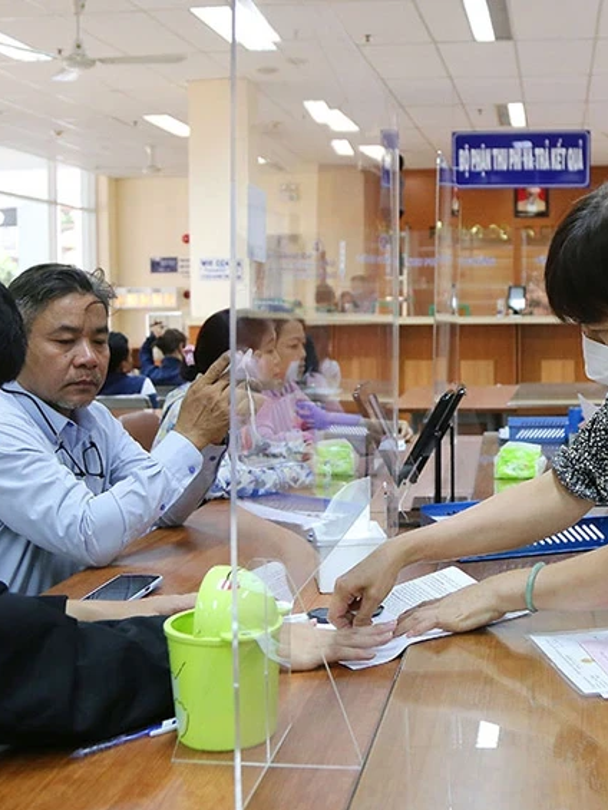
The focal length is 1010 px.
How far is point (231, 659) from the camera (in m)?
1.003
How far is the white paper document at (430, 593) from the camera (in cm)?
155.4
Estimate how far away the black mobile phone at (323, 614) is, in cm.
138.1
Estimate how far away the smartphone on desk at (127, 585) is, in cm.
166.3
